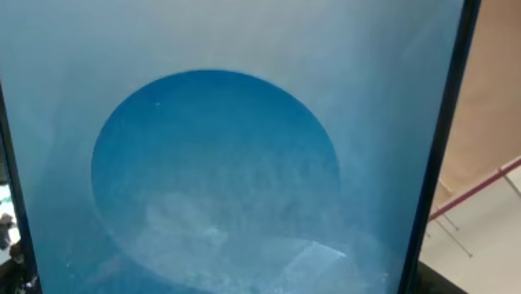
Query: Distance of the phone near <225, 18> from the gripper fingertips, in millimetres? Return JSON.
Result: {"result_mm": 56}
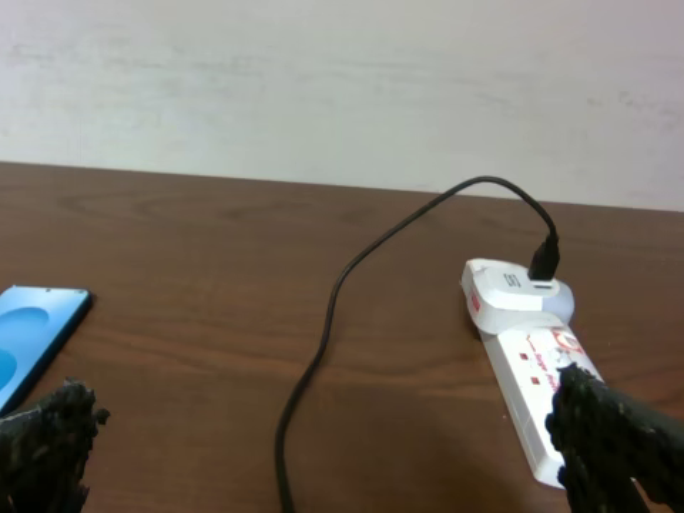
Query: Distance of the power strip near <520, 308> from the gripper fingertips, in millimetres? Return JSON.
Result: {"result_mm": 270}
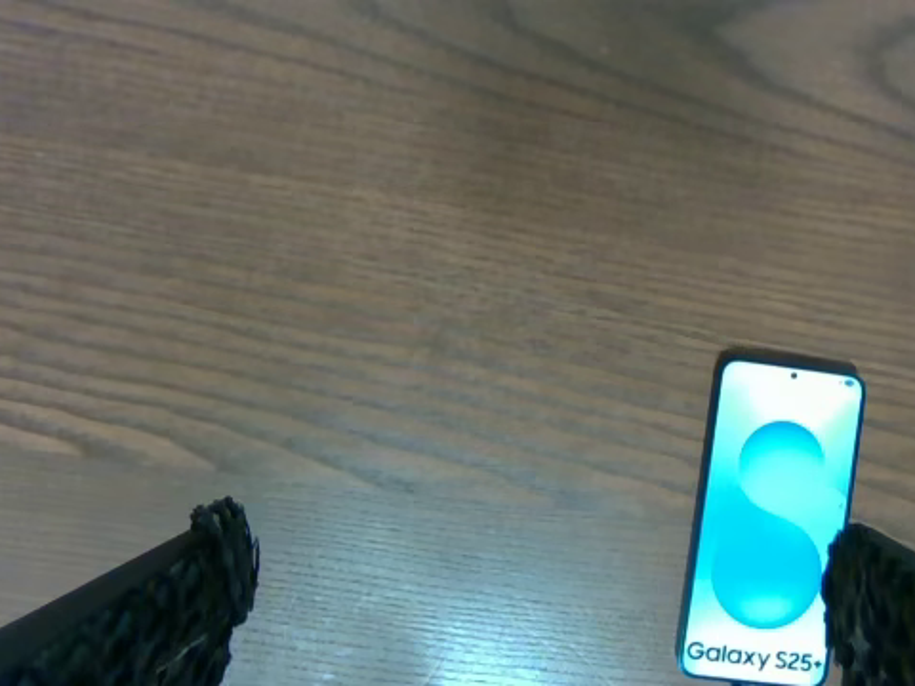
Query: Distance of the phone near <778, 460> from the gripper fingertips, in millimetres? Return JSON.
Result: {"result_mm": 241}
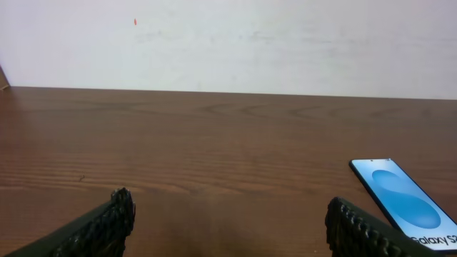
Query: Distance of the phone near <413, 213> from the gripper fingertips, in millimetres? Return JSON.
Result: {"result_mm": 313}
